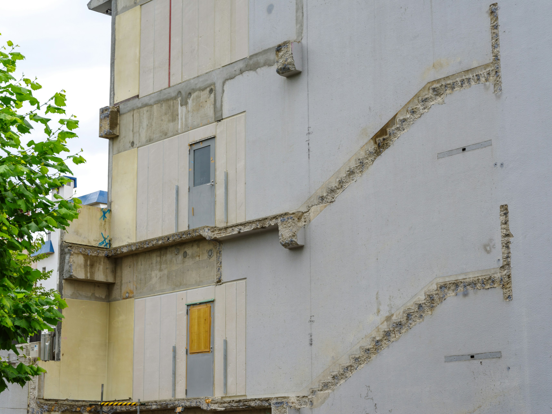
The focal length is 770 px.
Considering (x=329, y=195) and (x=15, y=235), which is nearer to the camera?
(x=15, y=235)

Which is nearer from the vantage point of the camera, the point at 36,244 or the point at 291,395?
the point at 291,395

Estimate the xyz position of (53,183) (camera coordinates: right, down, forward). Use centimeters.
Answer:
(-365, -38, 1274)

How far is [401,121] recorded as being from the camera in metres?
15.8

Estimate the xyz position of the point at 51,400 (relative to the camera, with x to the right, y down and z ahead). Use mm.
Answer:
(-5675, 4915, 19708)

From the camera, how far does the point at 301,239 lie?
16.9 m

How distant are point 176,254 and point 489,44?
9.58m

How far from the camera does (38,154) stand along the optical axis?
12778mm

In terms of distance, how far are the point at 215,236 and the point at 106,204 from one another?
722 cm

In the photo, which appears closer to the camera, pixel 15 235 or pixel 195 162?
pixel 15 235

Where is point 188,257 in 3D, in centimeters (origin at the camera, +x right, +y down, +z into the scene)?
(-223, 128, 1979)

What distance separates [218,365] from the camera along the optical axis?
1817cm

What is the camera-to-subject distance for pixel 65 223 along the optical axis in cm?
1298

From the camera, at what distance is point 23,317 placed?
12.5 metres

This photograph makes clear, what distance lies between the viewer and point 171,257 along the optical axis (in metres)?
20.2

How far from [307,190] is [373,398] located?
487 cm

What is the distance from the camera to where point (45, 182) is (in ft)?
41.2

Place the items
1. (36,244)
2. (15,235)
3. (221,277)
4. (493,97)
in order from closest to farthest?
(15,235) → (493,97) → (221,277) → (36,244)

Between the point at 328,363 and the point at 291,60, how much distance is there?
268 inches

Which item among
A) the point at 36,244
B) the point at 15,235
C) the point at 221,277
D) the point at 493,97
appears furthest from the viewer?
the point at 36,244

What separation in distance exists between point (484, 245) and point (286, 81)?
6.54 metres

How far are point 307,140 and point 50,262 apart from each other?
41968 mm

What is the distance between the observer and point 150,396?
1963 cm
